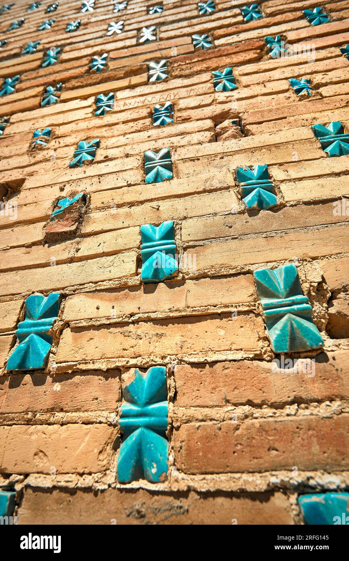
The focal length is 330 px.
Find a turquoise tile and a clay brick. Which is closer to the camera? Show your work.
Turquoise tile: pixel (144, 428), depth ≈ 32.2 cm
Clay brick: pixel (152, 507), depth ≈ 29.2 cm
Comparison: 29.2 < 32.2
Answer: clay brick
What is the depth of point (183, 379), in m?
0.340
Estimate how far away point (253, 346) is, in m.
0.343
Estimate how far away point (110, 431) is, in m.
0.330
